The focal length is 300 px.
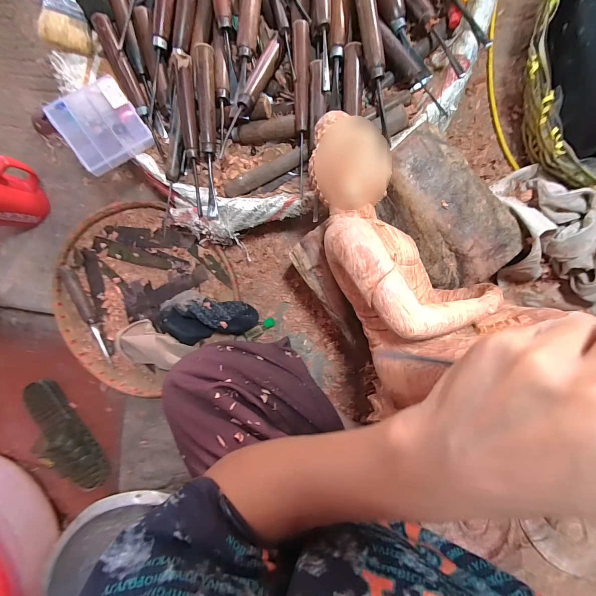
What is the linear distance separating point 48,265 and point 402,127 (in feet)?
1.919

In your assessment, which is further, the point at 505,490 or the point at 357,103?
the point at 357,103

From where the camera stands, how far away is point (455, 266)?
0.327 meters

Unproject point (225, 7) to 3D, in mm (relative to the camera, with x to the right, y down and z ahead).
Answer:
(-80, -318, 332)

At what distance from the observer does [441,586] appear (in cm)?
17.7

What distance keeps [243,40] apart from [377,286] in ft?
1.034

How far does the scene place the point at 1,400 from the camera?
23.66 inches

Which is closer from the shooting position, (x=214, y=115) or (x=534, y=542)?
(x=534, y=542)

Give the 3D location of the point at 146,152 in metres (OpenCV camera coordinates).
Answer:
(-0.194, -0.187, 0.390)

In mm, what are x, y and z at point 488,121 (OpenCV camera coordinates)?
(234, -217, 374)

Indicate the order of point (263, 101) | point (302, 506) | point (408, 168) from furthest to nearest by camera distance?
point (263, 101), point (408, 168), point (302, 506)

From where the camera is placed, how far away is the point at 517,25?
1.172ft

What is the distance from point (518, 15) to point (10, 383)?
0.983m

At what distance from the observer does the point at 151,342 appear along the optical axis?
0.451 m

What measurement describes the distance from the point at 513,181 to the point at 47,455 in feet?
2.730

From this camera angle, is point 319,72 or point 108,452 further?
point 108,452

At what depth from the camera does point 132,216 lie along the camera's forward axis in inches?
18.29

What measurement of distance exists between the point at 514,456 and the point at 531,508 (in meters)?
0.020

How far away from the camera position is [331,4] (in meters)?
0.322

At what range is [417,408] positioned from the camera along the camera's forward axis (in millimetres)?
159

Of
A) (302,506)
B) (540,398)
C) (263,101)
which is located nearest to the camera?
(540,398)

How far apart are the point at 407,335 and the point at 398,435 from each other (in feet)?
0.283

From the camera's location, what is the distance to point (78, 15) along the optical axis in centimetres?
35.7
